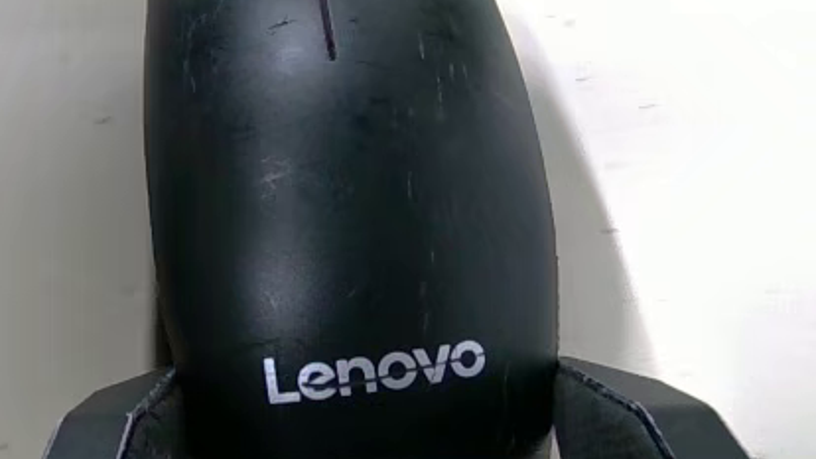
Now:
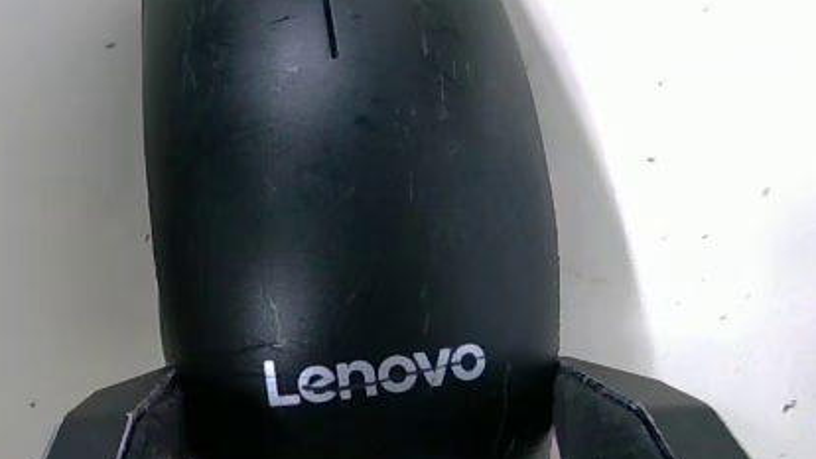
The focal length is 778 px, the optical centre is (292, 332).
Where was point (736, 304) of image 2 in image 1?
[698, 365]
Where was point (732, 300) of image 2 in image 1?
[694, 361]
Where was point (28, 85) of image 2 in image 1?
[25, 153]
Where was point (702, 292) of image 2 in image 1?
[666, 353]
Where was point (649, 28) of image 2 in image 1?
[599, 124]
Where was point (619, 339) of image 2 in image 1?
hidden
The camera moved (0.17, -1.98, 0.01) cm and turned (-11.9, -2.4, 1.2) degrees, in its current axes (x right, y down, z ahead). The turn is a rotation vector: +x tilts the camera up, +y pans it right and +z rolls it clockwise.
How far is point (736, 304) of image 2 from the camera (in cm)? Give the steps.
In image 1: (698, 365)
Lens distortion: small
Corrected for the turn = (698, 365) rotated by (11.9, 2.4, -1.2) degrees = (746, 192)
Disparity in y = 192 − 304 = -112 px
Pixels from centre = 192 − 332 = -140 px
Depth = (focal length × move down − pixels from centre × move ahead) / disparity = (778 × (-1.98) − (-140) × 0.01) / (-112) = (-1540.44 − (-1.4)) / (-112) = -1539.04 / (-112) = 13.7 cm
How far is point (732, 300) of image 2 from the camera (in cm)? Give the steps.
In image 1: (694, 361)
Lens distortion: small
Corrected for the turn = (694, 361) rotated by (11.9, 2.4, -1.2) degrees = (742, 188)
Disparity in y = 188 − 300 = -112 px
Pixels from centre = 188 − 332 = -144 px
Depth = (focal length × move down − pixels from centre × move ahead) / disparity = (778 × (-1.98) − (-144) × 0.01) / (-112) = (-1540.44 − (-1.44)) / (-112) = -1539 / (-112) = 13.7 cm
